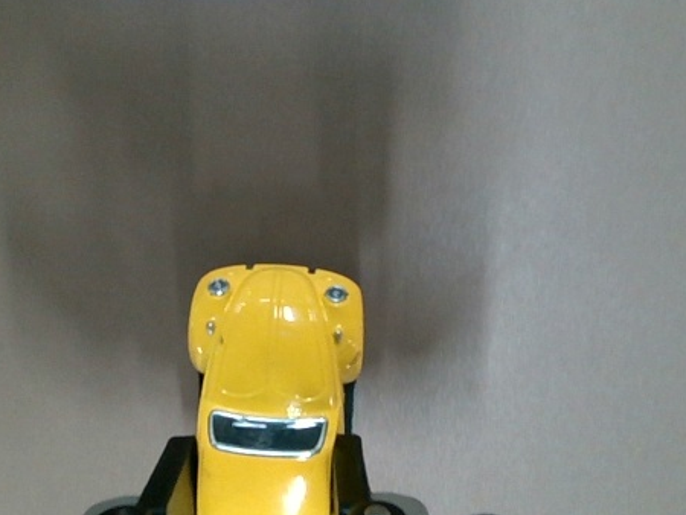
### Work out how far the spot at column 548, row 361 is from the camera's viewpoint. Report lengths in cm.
~17.6 centimeters

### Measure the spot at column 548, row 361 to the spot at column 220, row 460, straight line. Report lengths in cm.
~9.8 centimeters

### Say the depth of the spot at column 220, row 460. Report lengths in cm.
~13.7 centimeters

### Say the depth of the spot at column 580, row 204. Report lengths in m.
~0.166 meters

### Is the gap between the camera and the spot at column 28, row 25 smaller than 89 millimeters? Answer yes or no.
no

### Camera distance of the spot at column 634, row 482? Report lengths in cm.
~18.3 centimeters

